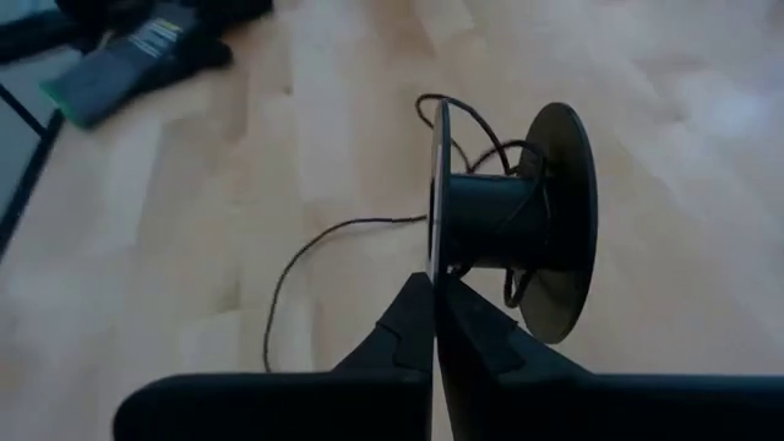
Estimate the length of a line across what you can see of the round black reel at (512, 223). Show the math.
Physical size ≈ 4.1 cm
Edge pixels: (429, 223), (597, 223)
Size in pixels = 597 − 429 = 168 px
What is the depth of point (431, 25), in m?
0.366
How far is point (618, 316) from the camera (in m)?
0.197
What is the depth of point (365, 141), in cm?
30.0
